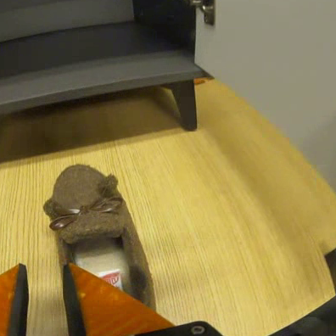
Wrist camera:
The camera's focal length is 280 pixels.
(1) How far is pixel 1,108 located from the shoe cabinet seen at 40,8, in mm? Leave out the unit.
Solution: 297
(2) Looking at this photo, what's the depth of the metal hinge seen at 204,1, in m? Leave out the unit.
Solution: 0.257
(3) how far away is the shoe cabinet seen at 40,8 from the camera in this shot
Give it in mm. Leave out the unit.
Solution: 389
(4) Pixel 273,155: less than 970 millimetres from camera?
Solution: Yep
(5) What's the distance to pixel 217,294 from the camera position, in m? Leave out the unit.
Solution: 0.244
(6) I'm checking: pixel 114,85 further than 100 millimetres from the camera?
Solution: Yep
